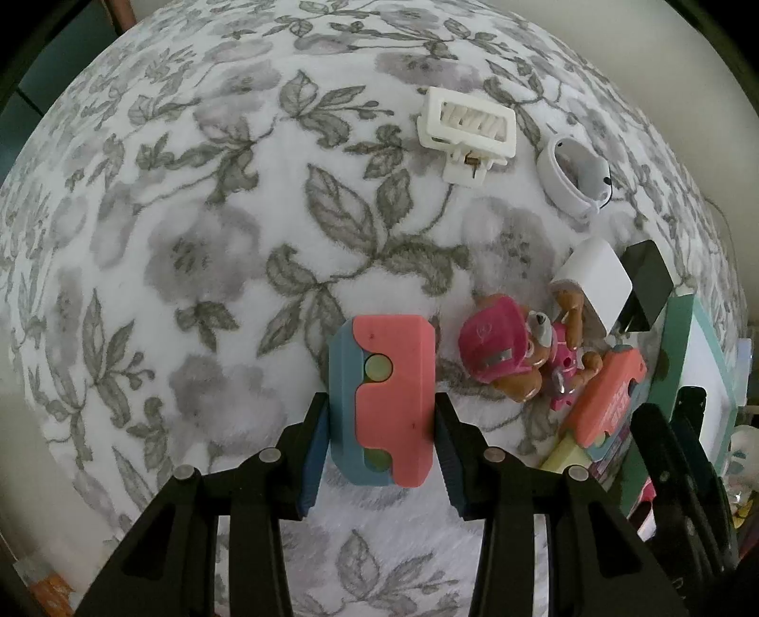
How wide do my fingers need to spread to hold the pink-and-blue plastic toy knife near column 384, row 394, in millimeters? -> 41 millimeters
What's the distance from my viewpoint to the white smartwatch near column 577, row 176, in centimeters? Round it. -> 15 centimeters
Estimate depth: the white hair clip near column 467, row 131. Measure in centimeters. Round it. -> 12 centimeters
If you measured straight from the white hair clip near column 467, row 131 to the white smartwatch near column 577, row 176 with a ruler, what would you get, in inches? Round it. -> 4 inches
